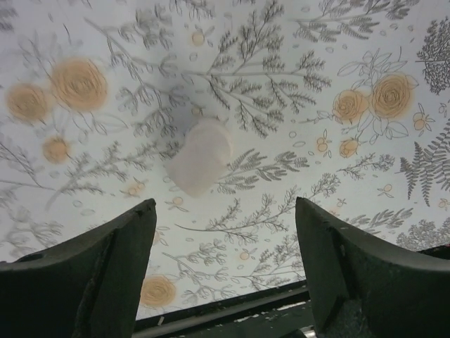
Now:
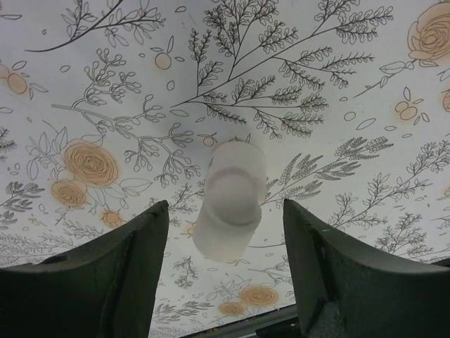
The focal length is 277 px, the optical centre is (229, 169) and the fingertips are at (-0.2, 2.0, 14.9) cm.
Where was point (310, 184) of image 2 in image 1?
[250, 177]
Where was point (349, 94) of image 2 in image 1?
[297, 119]
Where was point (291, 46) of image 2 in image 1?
[278, 74]
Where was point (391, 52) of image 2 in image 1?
[325, 104]
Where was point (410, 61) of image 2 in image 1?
[331, 114]
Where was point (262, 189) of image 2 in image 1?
[220, 170]
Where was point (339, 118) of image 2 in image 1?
[286, 133]
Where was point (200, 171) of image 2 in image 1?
[175, 133]
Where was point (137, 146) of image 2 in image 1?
[136, 88]
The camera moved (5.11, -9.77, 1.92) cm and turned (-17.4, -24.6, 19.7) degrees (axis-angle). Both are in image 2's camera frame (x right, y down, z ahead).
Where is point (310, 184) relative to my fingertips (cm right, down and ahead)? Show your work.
Same point in image 1: (250, 177)
Lens distortion: small
With the camera's turn undone = (250, 177) rotated by (17.4, 24.6, -19.7) degrees = (370, 54)
Disparity in y = 54 − 184 = -130 px
Pixels from centre = 54 − 169 = -115 px
Depth = (focal length × move down − pixels from centre × move ahead) / disparity = (277 × (-9.77) − (-115) × 1.92) / (-130) = (-2706.29 − (-220.8)) / (-130) = -2485.49 / (-130) = 19.1 cm
Right of the camera = (x − centre x) × depth / focal length = (310 − 229) × 19.1 / 277 = 5.6 cm
Down from the camera = (y − centre y) × depth / focal length = (184 − 169) × 19.1 / 277 = 1.0 cm
Offset = (right, down, depth) − fingertips = (5.6, 1.0, 19.1) − (-0.2, 2.0, 14.9) = (5.8, -1.0, 4.2) cm
Between the fingers? no
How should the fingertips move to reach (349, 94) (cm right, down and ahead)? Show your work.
Same point in image 1: (297, 119)
Lens distortion: small
With the camera's turn undone = (297, 119) rotated by (17.4, 24.6, -19.7) degrees = (419, -56)
Disparity in y = -56 − 94 = -150 px
Pixels from centre = -56 − 169 = -225 px
Depth = (focal length × move down − pixels from centre × move ahead) / disparity = (277 × (-9.77) − (-225) × 1.92) / (-150) = (-2706.29 − (-432)) / (-150) = -2274.29 / (-150) = 15.2 cm
Right of the camera = (x − centre x) × depth / focal length = (349 − 229) × 15.2 / 277 = 6.6 cm
Down from the camera = (y − centre y) × depth / focal length = (94 − 169) × 15.2 / 277 = -4.1 cm
Offset = (right, down, depth) − fingertips = (6.6, -4.1, 15.2) − (-0.2, 2.0, 14.9) = (6.8, -6.1, 0.3) cm
Between the fingers? no
